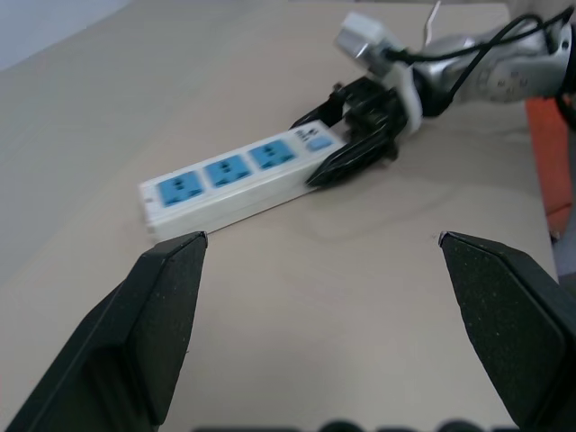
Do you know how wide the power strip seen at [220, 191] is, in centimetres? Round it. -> 6 centimeters
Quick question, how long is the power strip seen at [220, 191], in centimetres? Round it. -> 16 centimeters
